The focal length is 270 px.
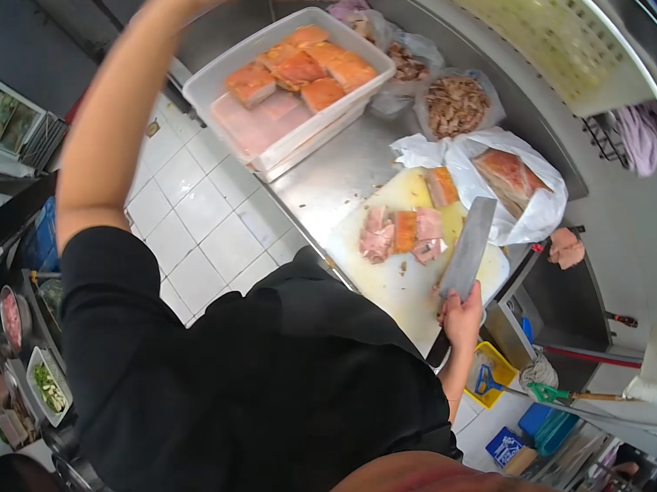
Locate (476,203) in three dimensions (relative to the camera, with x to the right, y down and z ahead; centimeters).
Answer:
(27.7, -7.7, 44.3)

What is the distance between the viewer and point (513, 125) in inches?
23.56

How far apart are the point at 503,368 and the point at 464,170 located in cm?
127.7

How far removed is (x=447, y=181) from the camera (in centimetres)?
53.9

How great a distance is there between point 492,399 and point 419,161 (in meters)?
1.39

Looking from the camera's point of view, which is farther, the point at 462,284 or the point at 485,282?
the point at 485,282

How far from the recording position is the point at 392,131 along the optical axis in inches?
26.60

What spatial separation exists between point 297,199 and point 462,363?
497mm

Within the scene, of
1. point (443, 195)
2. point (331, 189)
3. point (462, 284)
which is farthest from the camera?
point (331, 189)

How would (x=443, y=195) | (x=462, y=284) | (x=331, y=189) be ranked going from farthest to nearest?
(x=331, y=189) > (x=443, y=195) > (x=462, y=284)

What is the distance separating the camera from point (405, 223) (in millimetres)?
551

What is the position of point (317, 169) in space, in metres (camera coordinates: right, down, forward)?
(-0.026, -0.190, 0.647)

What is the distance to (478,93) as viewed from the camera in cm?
53.1

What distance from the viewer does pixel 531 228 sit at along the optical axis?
52.3 cm

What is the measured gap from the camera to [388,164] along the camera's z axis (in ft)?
2.20

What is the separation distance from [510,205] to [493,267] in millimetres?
179

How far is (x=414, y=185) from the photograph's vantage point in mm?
609

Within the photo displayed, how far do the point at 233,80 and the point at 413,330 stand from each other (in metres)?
0.70

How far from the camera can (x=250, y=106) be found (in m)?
0.50

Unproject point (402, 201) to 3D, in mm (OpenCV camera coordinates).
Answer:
(173, -103, 608)

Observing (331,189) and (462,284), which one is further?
(331,189)

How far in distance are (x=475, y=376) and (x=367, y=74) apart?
5.106 feet
